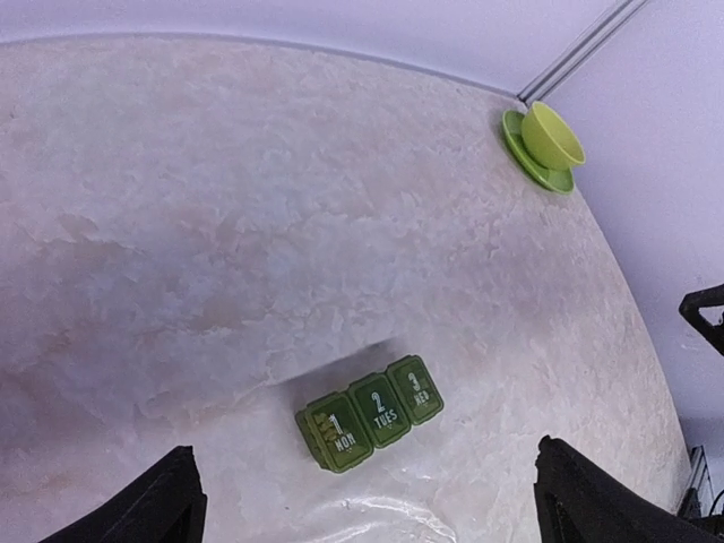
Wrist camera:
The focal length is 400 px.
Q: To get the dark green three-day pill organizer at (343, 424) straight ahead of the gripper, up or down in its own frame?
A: You'd move down.
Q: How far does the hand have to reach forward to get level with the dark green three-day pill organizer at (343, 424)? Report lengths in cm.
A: 8.6 cm along the approach axis.
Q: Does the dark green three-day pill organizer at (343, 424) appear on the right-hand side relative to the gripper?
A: No.
